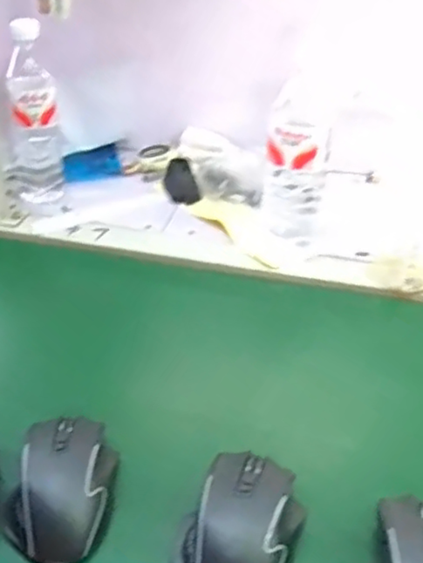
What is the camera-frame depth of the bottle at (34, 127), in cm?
81.8
